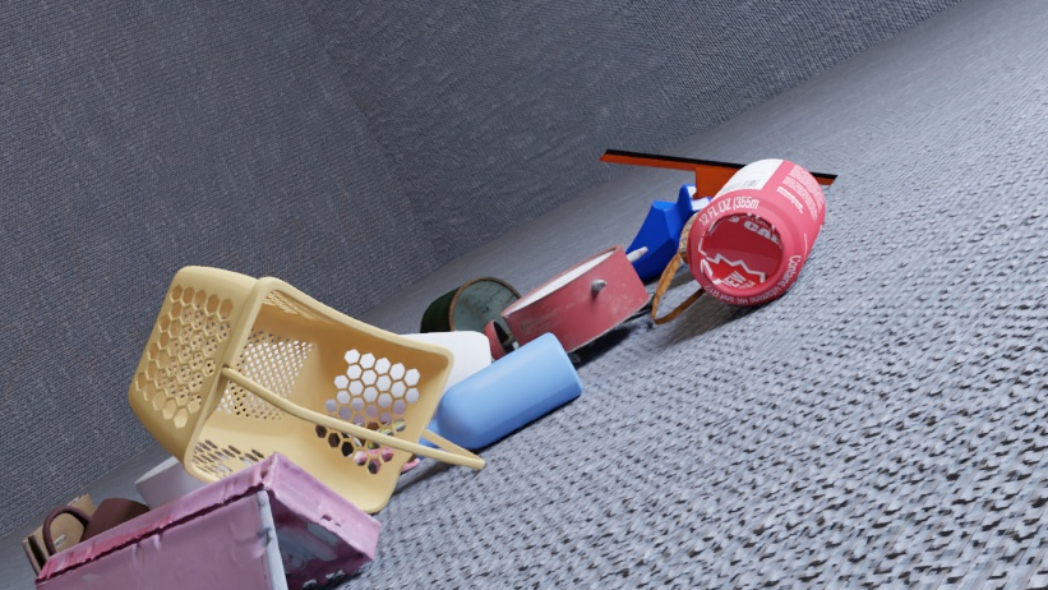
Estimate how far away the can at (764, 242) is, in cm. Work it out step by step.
Edges: (789, 161), (720, 300)
Actual size ≈ 10.6 cm
Size in pixels = √((789 - 720)² + (300 - 161)²) = 155 px
Focal length ≈ 1170 px
Depth = focal length · actual size / size in pixels = 1170 · 10.6 / 155 = 80.0 cm
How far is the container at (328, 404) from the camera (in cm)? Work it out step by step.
Edges: (149, 334), (483, 467)
Actual size ≈ 22.3 cm
Size in pixels = √((483 - 149)² + (467 - 334)²) = 360 px
Depth = focal length · actual size / size in pixels = 1170 · 22.3 / 360 = 72.5 cm
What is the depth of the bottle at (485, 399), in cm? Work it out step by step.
Edges: (409, 336), (582, 390)
Actual size ≈ 12.4 cm
Size in pixels = √((582 - 409)² + (390 - 336)²) = 181 px
Depth = focal length · actual size / size in pixels = 1170 · 12.4 / 181 = 80.2 cm
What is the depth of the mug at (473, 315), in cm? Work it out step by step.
Edges: (423, 313), (514, 345)
Actual size ≈ 9.4 cm
Size in pixels = √((514 - 423)² + (345 - 313)²) = 96 px
Depth = focal length · actual size / size in pixels = 1170 · 9.4 / 96 = 114.6 cm
